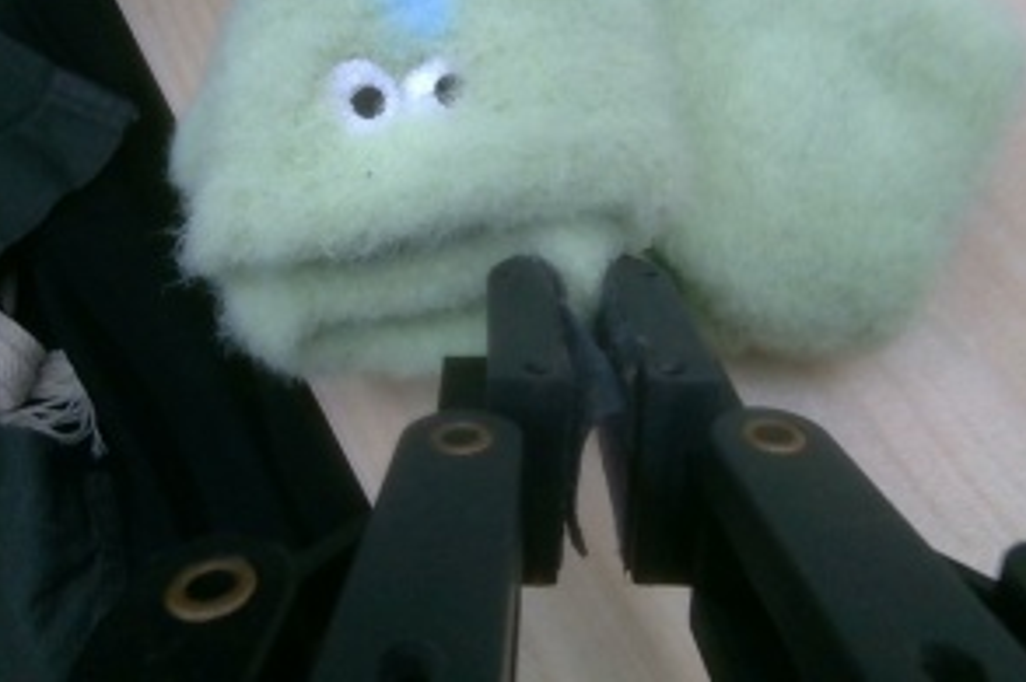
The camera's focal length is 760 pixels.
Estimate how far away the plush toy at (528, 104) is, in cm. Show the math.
Actual size: about 13.1 cm
Edges: (192, 114), (1018, 91)
Size in pixels = sqrt((1018 - 192)^2 + (114 - 91)^2) = 826 px
Depth = focal length * actual size / size in pixels = 760 * 13.1 / 826 = 12.1 cm
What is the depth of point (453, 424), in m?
0.072
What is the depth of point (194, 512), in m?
0.216
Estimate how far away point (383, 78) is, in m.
0.122
